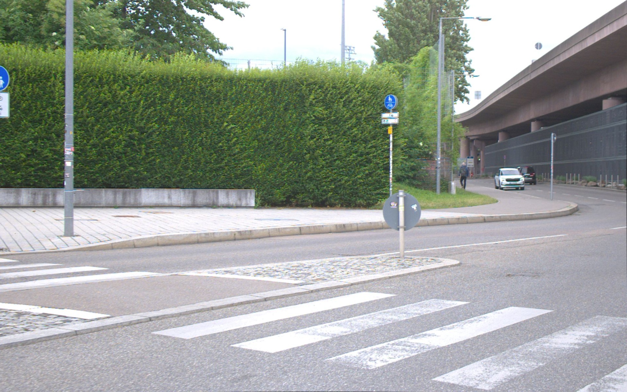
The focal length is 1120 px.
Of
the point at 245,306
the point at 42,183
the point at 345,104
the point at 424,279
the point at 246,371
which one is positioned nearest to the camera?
the point at 246,371

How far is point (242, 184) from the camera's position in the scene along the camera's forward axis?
30.4m

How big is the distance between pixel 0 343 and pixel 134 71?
2051 centimetres

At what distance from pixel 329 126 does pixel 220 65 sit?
3445 millimetres

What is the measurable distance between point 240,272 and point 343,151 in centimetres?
1661

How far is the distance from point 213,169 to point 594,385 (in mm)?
22559

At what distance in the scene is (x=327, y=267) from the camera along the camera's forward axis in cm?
1585

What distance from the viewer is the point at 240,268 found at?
1572 centimetres

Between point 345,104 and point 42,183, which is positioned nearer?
point 42,183

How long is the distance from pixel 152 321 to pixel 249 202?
19540 millimetres

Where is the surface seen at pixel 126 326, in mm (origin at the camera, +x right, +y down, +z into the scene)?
(-1688, 1215, 10203)

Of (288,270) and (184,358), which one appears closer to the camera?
(184,358)

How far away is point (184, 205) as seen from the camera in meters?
29.5

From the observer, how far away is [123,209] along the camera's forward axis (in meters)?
28.2

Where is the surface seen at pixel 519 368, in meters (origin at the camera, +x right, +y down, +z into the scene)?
(1.58, 1.33, 8.49)

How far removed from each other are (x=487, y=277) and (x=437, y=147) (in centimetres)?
3776

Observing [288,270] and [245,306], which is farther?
[288,270]

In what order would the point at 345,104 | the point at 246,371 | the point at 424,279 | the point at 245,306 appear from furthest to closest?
the point at 345,104, the point at 424,279, the point at 245,306, the point at 246,371

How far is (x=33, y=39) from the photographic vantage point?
30708 millimetres

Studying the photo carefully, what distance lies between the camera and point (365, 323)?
10787mm

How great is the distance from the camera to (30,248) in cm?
1859

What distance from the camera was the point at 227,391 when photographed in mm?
7596

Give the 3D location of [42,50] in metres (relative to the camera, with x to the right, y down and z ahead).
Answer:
(-7.27, -3.79, 30.23)
